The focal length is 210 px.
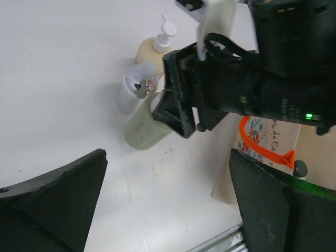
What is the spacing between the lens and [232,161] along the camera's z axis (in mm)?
139

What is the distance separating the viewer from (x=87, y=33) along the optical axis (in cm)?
51.6

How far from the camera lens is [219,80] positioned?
0.661 feet

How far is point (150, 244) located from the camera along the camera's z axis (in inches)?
17.48

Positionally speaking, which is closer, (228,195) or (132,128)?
(132,128)

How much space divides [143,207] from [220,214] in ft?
0.669

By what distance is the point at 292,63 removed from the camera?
137mm

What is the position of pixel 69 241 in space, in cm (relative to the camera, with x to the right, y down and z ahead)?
(-4.7, 5.4, 9.7)

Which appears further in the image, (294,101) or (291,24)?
(294,101)

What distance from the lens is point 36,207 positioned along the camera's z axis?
75 mm

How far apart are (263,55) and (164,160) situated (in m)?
0.390

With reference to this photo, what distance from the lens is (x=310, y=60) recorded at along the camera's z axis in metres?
0.133

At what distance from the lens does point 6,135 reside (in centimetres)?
39.8

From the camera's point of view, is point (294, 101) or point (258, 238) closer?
point (258, 238)

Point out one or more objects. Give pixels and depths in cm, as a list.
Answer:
- pump bottle (152, 50): 41.9 cm
- dark round cap (299, 168): 41.9 cm
- olive cylinder (144, 128): 33.1 cm
- silver-capped bottle (137, 84): 38.8 cm

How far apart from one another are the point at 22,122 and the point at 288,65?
469mm

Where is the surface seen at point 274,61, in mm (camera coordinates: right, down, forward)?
(74, -46, 142)

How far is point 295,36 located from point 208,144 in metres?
0.450
